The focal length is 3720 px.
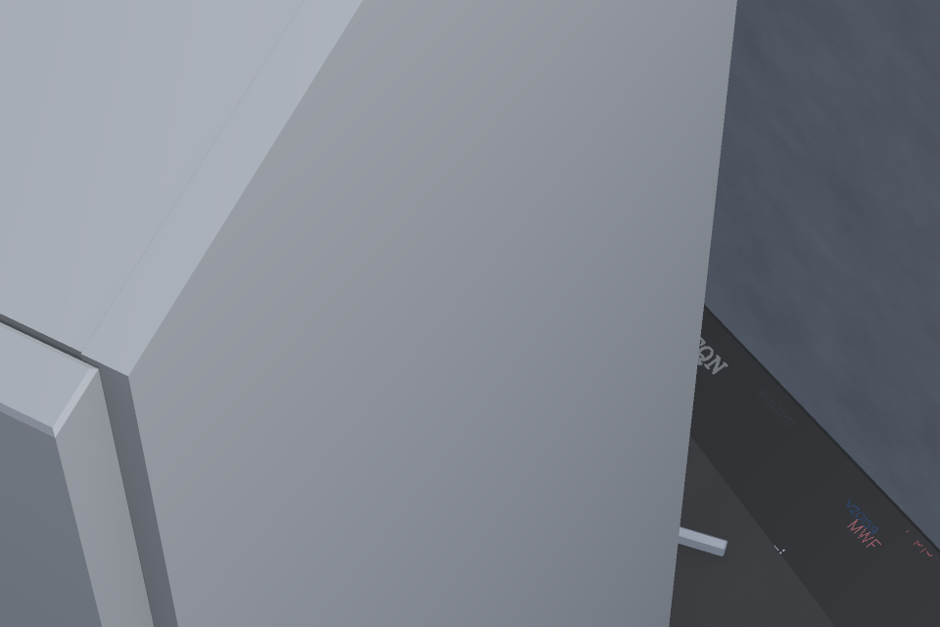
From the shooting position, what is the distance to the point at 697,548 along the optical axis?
139.2cm

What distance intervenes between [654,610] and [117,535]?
0.626m

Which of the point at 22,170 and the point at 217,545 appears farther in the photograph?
the point at 217,545

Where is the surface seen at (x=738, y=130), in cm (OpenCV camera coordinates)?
(15.0, -10.2, 208.3)

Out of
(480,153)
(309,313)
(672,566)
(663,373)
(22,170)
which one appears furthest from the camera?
(672,566)

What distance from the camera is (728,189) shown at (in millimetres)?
2147

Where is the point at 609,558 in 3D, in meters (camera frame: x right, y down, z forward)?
(0.043, 0.075, 1.135)

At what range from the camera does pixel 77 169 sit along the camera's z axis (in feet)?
2.050

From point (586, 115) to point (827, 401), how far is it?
54.96 inches

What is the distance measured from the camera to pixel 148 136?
0.628 meters

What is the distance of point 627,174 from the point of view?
2.991 feet

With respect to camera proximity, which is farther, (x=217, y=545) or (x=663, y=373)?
(x=663, y=373)

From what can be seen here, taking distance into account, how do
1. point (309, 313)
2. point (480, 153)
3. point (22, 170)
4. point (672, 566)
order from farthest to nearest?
point (672, 566) > point (480, 153) > point (309, 313) > point (22, 170)

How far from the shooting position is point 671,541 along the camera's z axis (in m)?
1.237

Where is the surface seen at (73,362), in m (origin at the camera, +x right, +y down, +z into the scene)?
(-0.065, 0.008, 0.608)

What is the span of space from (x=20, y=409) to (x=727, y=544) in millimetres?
809

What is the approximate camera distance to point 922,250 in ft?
6.484

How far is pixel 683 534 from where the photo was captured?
4.566 feet

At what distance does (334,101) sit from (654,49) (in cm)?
24.0

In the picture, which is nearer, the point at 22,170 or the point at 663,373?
the point at 22,170

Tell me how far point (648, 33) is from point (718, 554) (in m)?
0.551

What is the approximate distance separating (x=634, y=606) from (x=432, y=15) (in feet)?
1.851

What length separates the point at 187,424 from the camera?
0.650 m
